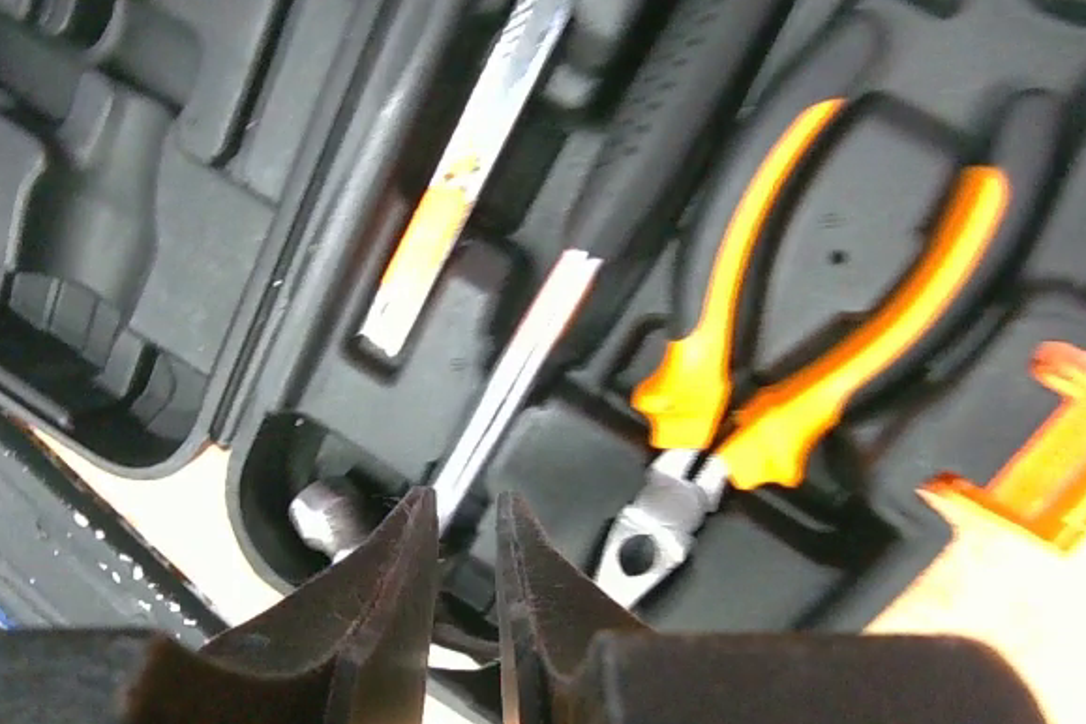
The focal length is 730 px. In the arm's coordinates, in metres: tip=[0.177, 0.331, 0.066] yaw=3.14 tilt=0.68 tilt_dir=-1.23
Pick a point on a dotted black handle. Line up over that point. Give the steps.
Dotted black handle: pixel (730, 10)
Going straight down, the gripper lands at: (501, 469)
Gap right in the image ≈ 0.046 m
Gap up in the image ≈ 0.099 m
Image right, in the arm's axes = (cos(yaw), sin(yaw)) = (cos(3.14), sin(3.14)) = (-1.000, 0.002)
Image up, in the arm's axes = (-sin(yaw), cos(yaw)) = (-0.002, -1.000)
Move = gap right × image right + gap up × image up = 0.046 × (-1.000, 0.002) + 0.099 × (-0.002, -1.000) = (-0.046, -0.099) m
Target = tip + move = (0.177, 0.331) + (-0.046, -0.099) = (0.131, 0.232) m
Distance to move = √((-0.046)² + (-0.099)²) = 0.109 m
Lined up already (within 0.02 m)? 0.109 ≥ 0.02, so no
